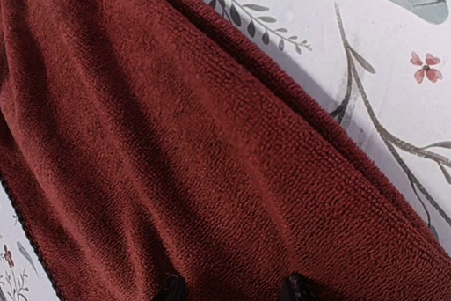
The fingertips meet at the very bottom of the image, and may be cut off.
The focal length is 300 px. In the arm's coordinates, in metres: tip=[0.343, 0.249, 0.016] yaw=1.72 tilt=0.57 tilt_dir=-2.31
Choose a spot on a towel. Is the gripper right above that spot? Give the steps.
Towel: at (156, 151)
Going straight down, the gripper lands at: (236, 285)
Gap right in the picture ≈ -0.029 m
Gap up in the picture ≈ 0.047 m
Picture right, in the arm's axes = (cos(yaw), sin(yaw)) = (cos(1.72), sin(1.72)) = (-0.149, 0.989)
Picture up, in the arm's axes = (-sin(yaw), cos(yaw)) = (-0.989, -0.149)
Move = gap right · picture right + gap up · picture up = -0.029 · (-0.149, 0.989) + 0.047 · (-0.989, -0.149) = (-0.042, -0.036) m
Target = tip + move = (0.343, 0.249) + (-0.042, -0.036) = (0.301, 0.213) m
Length of the move = √((-0.042)² + (-0.036)²) = 0.055 m
Lined up (within 0.02 m)? 0.055 ≥ 0.02, so no
